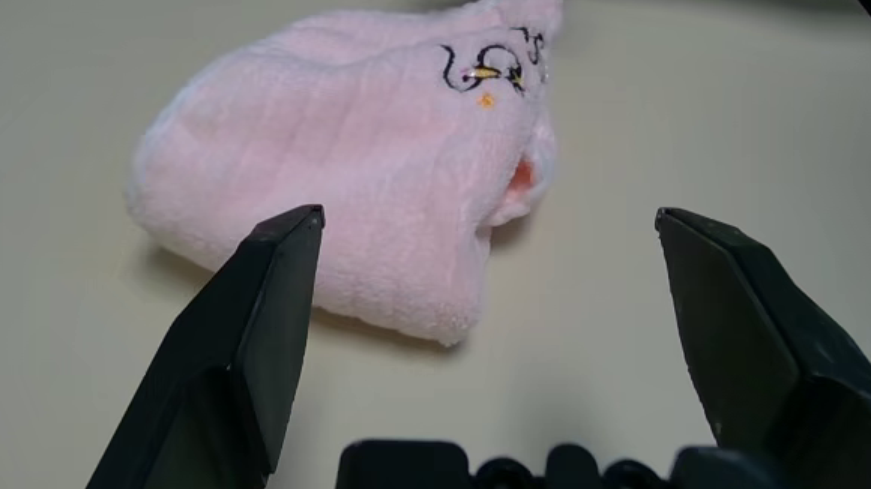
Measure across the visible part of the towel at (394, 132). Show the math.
Physical span ≈ 13.4 cm
Endpoints: (199, 75), (548, 177)
Span in pixels = √((548 − 199)² + (177 − 75)²) = 364 px
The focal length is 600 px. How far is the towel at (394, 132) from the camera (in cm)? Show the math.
Distance from the camera = focal length × physical span / span in pixels = 600 × 13.4 / 364 = 22.1 cm
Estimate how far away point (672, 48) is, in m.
0.343
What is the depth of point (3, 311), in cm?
21.3
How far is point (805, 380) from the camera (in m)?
0.074
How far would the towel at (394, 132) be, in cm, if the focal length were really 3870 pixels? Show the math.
Distance from the camera = focal length × physical span / span in pixels = 3870 × 13.4 / 364 = 142.5 cm
